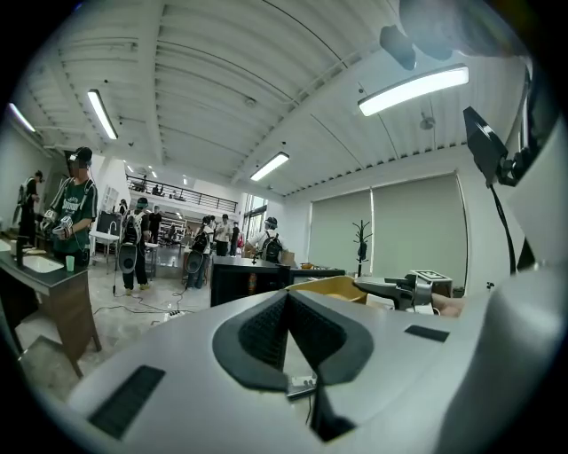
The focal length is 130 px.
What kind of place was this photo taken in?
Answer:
It was taken indoors in a large, bright room with a white ceiling, desks and several people.
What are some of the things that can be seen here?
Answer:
People, desks, ceiling lights, window blinds, a coat stand, a yellow tray
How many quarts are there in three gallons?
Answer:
There are 12 quarts in three gallons.
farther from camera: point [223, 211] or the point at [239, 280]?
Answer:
point [223, 211]
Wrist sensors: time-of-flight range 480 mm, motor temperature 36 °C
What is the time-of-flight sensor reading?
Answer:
The time-of-flight sensor reads 480 mm.
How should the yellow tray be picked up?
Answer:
Grip it gently by its rim and keep it level so that nothing inside spills out.
